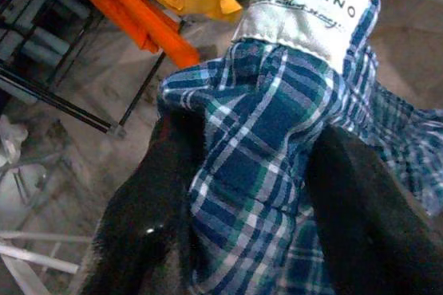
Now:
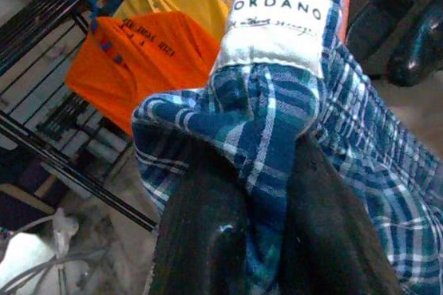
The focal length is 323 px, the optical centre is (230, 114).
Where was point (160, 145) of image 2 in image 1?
on the gripper
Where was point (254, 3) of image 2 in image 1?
moved
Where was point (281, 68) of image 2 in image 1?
moved
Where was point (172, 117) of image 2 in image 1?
on the gripper
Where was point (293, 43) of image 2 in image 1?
moved
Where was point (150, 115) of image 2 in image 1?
on the gripper
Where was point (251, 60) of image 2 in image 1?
moved
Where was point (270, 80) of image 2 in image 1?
moved
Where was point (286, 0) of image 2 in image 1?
moved
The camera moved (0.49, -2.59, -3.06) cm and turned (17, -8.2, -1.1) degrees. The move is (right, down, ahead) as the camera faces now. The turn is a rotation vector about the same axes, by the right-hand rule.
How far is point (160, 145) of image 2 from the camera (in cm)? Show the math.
Same point in image 1: it moves with the camera, so can't triangulate
Depth ≈ 8.7 cm
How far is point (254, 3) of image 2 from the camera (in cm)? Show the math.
Same point in image 1: it moved, so can't triangulate
Depth ≈ 7.5 cm
